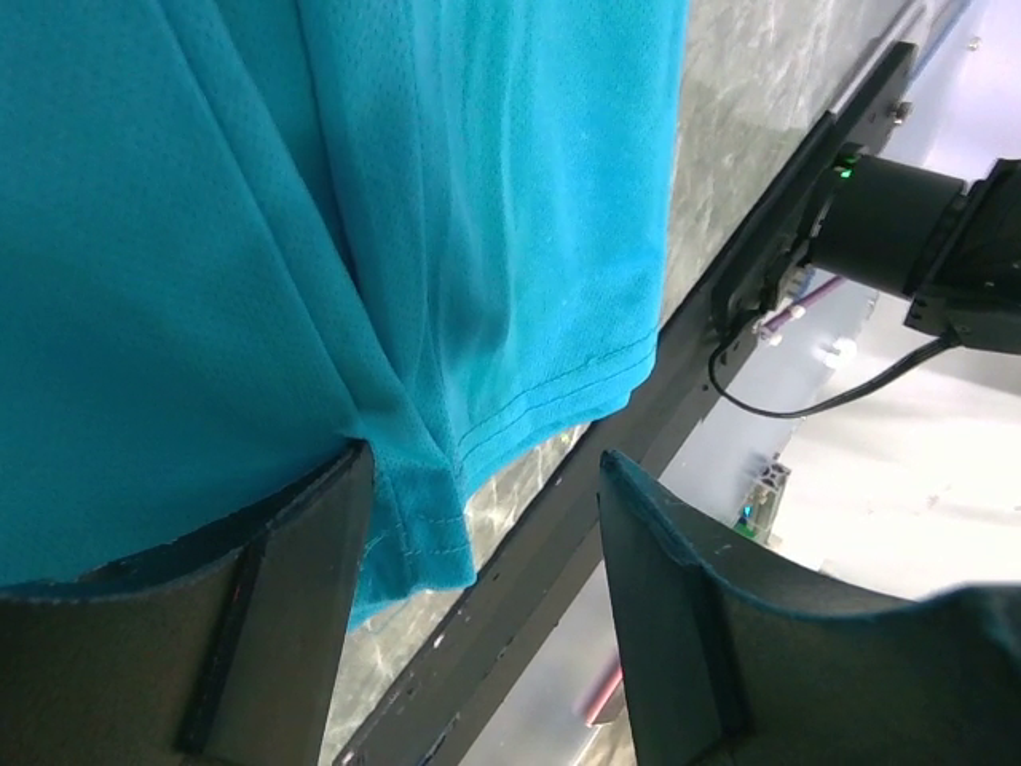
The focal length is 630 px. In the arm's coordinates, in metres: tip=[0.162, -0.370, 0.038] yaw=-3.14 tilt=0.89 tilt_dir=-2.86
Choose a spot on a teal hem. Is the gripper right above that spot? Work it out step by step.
Teal hem: pixel (447, 543)
Where the gripper would land: (443, 435)
Gap right in the picture ≈ -0.008 m
Gap up in the picture ≈ -0.030 m
Picture right, in the arm's axes = (cos(yaw), sin(yaw)) = (cos(-3.14), sin(-3.14)) = (-1.000, -0.002)
Picture up, in the arm's axes = (-sin(yaw), cos(yaw)) = (0.002, -1.000)
Move = gap right × picture right + gap up × picture up = -0.008 × (-1.000, -0.002) + (-0.030) × (0.002, -1.000) = (0.008, 0.030) m
New position = tip + move = (0.162, -0.370) + (0.008, 0.030) = (0.170, -0.340) m
Distance to move = √(0.008² + 0.030²) = 0.031 m
Lined up (within 0.02 m)? 0.031 ≥ 0.02, so no
